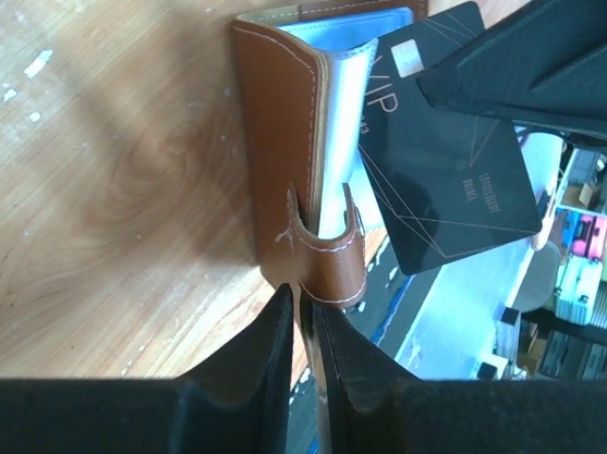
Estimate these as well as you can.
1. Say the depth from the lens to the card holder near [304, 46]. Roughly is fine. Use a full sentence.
The distance between the lens and the card holder near [304, 46] is 12cm.
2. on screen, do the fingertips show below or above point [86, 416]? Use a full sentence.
The fingertips appear above point [86, 416] in the image.
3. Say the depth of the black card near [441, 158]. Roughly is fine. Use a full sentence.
The distance between the lens and the black card near [441, 158] is 17cm.
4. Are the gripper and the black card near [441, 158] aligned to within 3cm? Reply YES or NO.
NO
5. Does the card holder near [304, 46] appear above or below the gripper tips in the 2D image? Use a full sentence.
In the 2D image, the card holder near [304, 46] is above the gripper tips.
